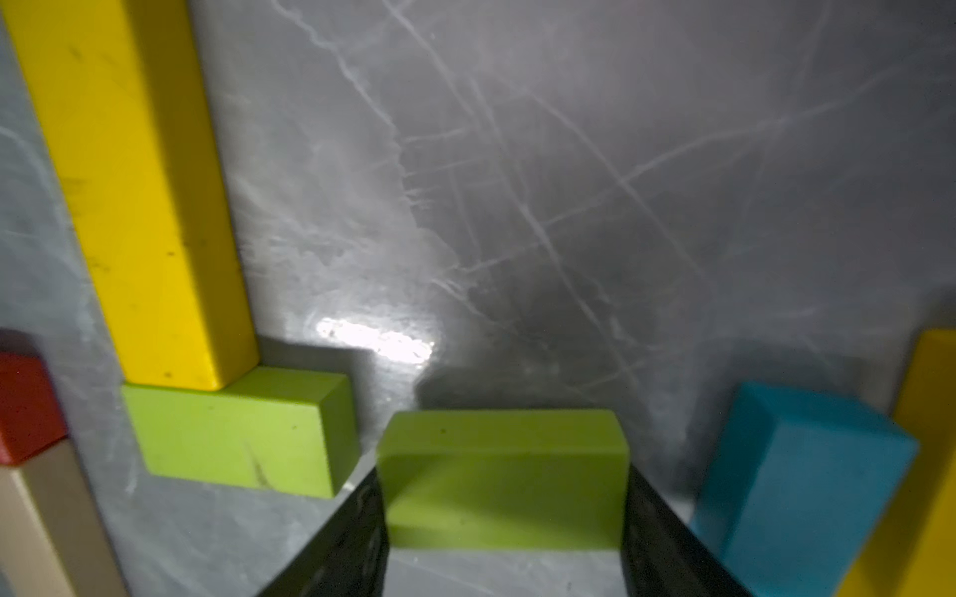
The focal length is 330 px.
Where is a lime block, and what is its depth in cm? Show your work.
Position in the image: (505, 490)
Edge pixels: (379, 478), (627, 481)
Span in the image = √((627 - 379)² + (481 - 478)²) = 248 px
Actual span ≈ 6.0 cm
Distance from the camera = focal length · actual span / span in the image = 330 · 6.0 / 248 = 8.0 cm
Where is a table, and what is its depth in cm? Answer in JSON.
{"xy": [518, 154], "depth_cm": 7.7}
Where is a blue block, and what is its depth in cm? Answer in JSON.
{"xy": [796, 465], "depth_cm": 7.5}
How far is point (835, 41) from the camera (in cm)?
6.4
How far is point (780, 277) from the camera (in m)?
0.08
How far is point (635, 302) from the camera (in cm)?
8.3
